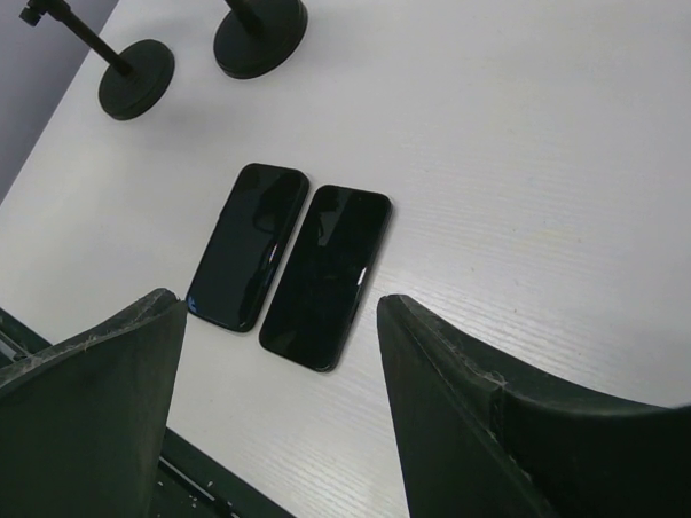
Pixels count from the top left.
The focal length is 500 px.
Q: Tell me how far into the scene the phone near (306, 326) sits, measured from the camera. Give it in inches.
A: roughly 15.3 inches
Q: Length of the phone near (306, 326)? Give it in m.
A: roughly 0.147 meters
